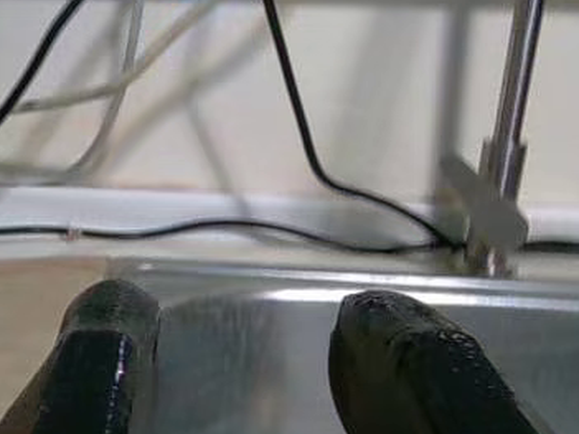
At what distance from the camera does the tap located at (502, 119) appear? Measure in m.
About 0.453 m.
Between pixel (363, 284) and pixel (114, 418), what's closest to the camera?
Pixel (114, 418).
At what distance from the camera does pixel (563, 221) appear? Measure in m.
About 0.528 m.
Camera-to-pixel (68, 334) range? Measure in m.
About 0.078 m.
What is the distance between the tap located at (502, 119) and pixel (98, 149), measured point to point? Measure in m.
About 0.285 m.
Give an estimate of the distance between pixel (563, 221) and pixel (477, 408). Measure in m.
About 0.495 m.
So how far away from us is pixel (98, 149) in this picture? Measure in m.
About 0.495 m.
